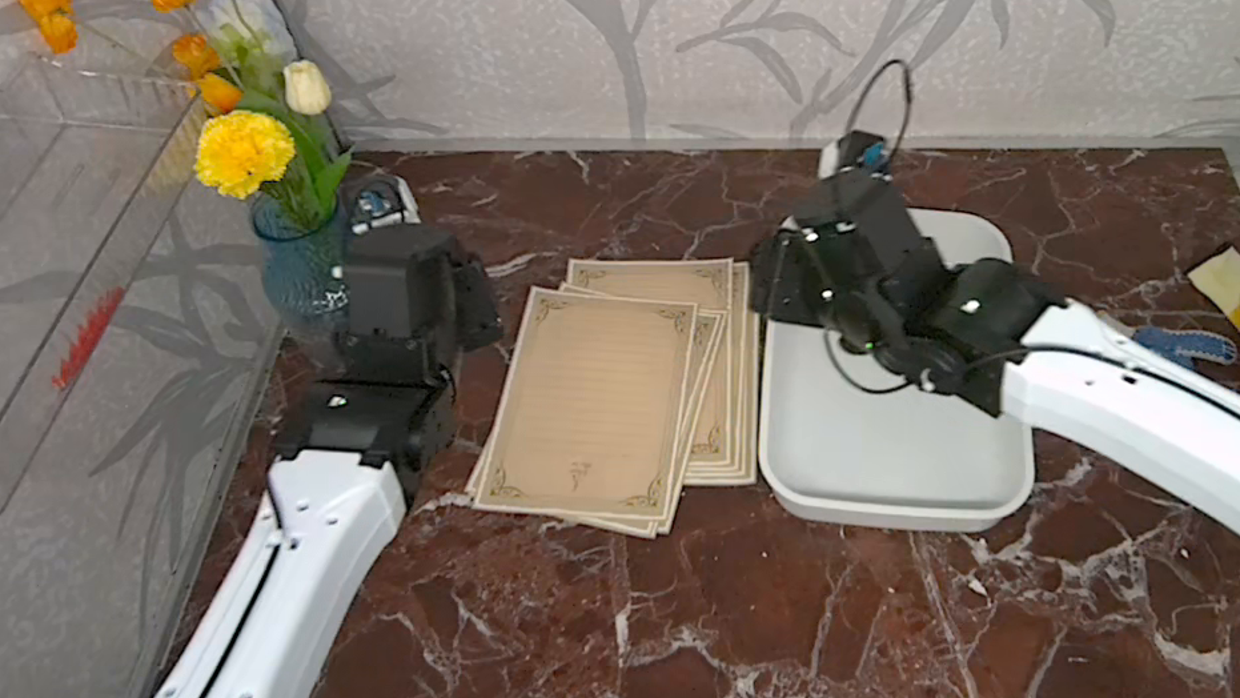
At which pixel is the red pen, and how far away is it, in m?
(87, 339), 0.671 m
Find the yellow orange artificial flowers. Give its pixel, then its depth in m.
(260, 137), 0.789 m
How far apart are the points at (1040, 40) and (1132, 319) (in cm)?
34.2
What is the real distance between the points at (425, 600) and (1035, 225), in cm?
76.2
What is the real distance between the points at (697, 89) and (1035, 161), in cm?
43.1
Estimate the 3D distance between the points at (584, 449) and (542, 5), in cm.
50.2
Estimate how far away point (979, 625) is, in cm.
86.3
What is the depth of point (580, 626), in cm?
86.6
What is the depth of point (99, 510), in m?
0.852
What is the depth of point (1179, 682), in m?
0.831
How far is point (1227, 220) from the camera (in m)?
1.163
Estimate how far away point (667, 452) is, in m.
0.960
